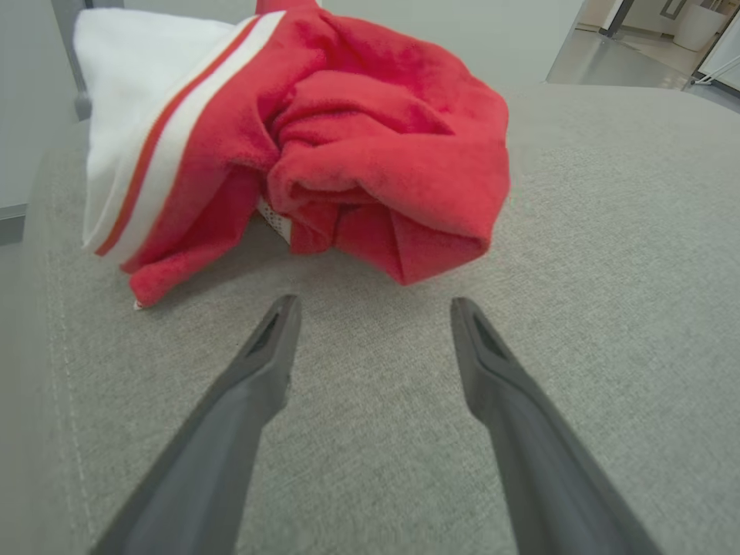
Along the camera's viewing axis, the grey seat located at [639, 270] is 211 millimeters out.
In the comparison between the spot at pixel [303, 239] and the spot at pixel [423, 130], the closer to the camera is the spot at pixel [423, 130].
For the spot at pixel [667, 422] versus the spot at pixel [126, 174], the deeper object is the spot at pixel [667, 422].
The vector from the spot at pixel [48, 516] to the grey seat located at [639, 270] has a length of 292 millimeters.
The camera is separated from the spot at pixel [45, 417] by 144 millimeters.
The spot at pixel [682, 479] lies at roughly 136 millimeters from the camera.
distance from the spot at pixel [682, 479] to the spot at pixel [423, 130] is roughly 156 millimeters
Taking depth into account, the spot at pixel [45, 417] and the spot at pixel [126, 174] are 108 millimeters apart.
